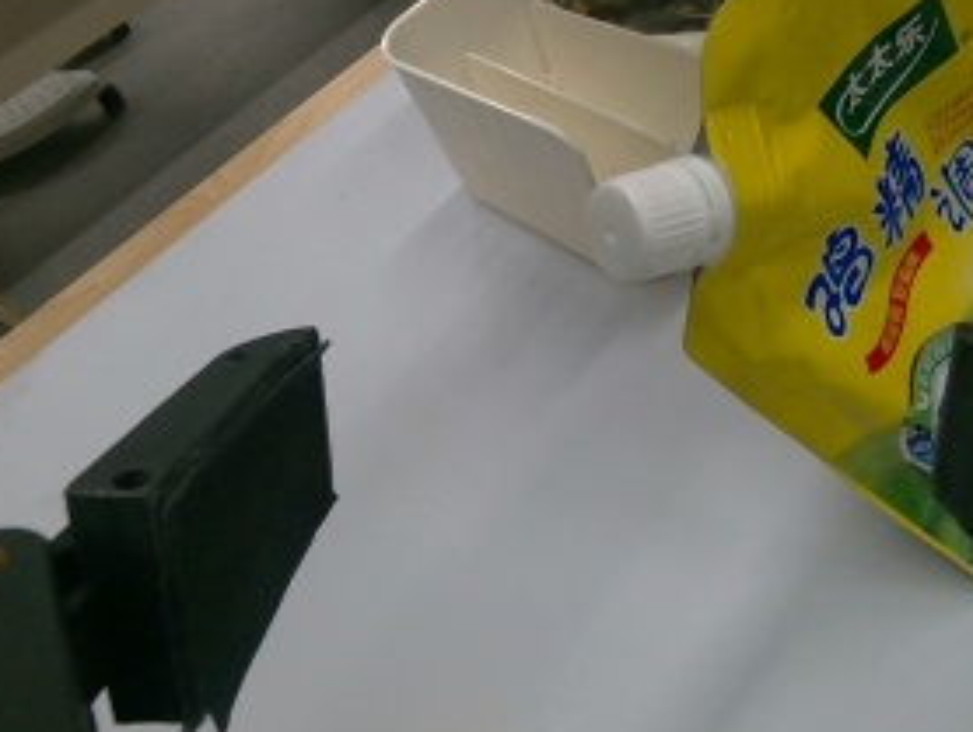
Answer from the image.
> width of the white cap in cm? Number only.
2.6
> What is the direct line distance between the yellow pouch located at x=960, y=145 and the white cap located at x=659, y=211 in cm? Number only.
9.8
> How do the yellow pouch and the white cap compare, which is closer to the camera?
white cap
